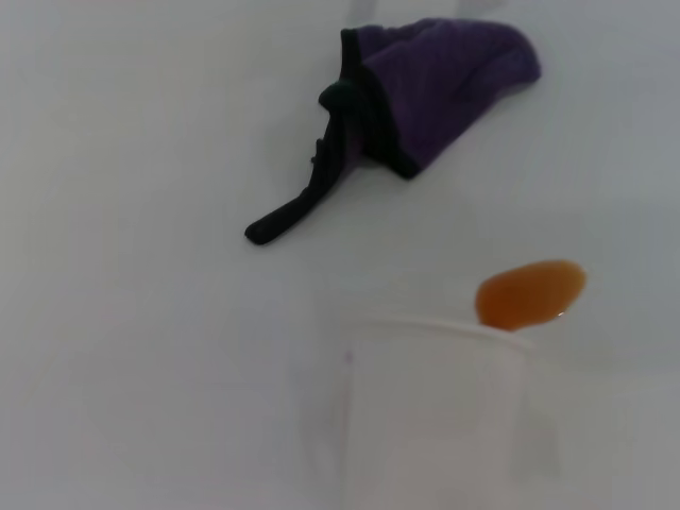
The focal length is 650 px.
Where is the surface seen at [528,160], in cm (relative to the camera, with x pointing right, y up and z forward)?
(9.7, 4.8, 32.2)

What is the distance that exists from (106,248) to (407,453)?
213 mm

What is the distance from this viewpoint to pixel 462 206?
322mm

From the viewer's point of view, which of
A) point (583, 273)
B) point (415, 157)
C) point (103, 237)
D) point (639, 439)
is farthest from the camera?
point (103, 237)

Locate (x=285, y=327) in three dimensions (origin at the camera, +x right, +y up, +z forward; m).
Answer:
(-0.024, -0.035, 0.323)

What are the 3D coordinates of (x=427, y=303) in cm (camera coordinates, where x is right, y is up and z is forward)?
(4.5, -2.2, 30.6)

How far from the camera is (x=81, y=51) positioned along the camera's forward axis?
46.3 cm

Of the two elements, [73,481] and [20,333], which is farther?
[20,333]

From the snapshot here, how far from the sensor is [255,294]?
1.103 ft

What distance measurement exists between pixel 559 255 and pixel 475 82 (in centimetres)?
10.2

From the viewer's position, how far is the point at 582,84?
1.090 ft

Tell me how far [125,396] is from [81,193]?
14.1 cm

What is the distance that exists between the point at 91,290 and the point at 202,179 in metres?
0.089

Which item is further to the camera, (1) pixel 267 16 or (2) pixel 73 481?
(1) pixel 267 16

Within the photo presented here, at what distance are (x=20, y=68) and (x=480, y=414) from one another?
40.7 cm

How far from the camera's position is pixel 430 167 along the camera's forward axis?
13.29 inches

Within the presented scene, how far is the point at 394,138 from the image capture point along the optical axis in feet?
1.072

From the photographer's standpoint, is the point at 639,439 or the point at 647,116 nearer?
the point at 639,439

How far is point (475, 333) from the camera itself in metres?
0.290

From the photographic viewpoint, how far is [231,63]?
0.414 m

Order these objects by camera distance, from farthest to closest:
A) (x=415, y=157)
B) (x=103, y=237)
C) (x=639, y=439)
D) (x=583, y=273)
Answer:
(x=103, y=237)
(x=415, y=157)
(x=583, y=273)
(x=639, y=439)

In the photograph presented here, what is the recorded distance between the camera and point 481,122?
13.39 inches

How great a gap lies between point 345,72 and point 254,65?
10.6 cm
